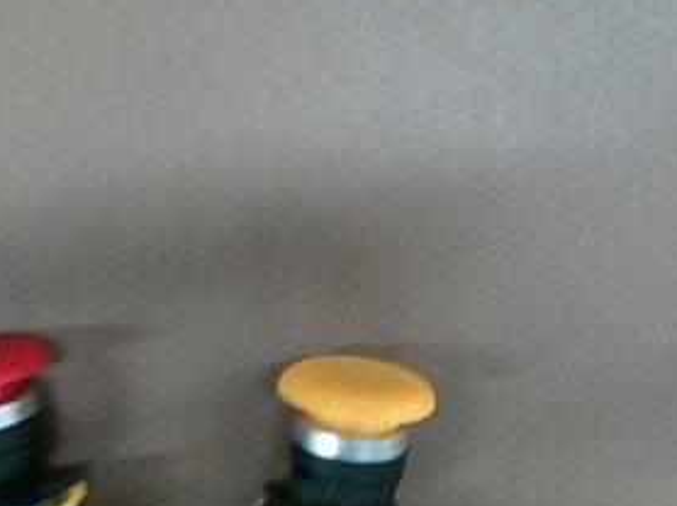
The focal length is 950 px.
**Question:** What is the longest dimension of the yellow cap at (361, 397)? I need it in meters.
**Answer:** Approximately 0.038m

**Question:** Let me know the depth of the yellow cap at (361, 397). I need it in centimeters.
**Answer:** Approximately 22.8cm

